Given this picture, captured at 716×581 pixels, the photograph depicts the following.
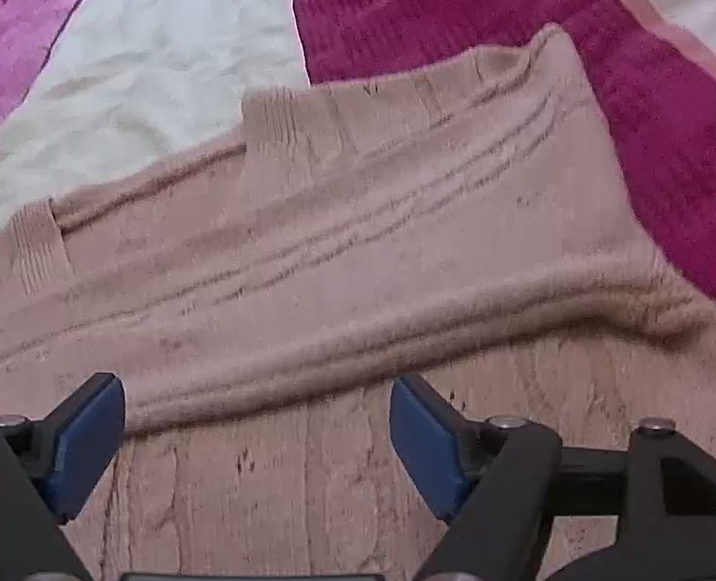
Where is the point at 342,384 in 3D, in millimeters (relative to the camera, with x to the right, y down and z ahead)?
(-5, 30, 219)

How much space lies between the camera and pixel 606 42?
30.6 cm

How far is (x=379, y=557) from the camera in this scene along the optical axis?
0.180 meters

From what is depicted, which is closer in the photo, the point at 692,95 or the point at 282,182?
the point at 692,95

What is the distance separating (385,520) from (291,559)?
30mm

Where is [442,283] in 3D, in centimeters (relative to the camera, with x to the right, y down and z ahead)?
(2.9, -0.2, 23.0)

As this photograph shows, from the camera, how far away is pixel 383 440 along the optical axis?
20.4 centimetres

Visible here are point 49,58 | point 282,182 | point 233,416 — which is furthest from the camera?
point 49,58

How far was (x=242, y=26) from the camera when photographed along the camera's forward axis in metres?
0.493

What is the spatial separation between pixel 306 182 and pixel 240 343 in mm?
105

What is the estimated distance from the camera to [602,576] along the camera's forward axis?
0.198 feet

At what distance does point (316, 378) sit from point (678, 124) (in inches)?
6.69

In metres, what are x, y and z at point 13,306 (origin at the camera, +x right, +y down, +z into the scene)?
(-0.192, 0.012, 0.346)

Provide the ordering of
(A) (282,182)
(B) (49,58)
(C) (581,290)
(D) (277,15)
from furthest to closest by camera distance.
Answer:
1. (B) (49,58)
2. (D) (277,15)
3. (A) (282,182)
4. (C) (581,290)

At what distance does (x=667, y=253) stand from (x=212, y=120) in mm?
301

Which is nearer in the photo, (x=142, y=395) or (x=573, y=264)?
(x=573, y=264)

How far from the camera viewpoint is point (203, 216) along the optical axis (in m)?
0.343

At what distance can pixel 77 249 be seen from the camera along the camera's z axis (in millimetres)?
366

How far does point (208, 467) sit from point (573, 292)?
0.130 meters

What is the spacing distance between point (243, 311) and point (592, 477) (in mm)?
200

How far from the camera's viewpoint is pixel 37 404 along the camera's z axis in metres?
0.271

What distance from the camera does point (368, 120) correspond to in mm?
346

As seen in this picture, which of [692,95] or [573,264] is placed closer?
[573,264]
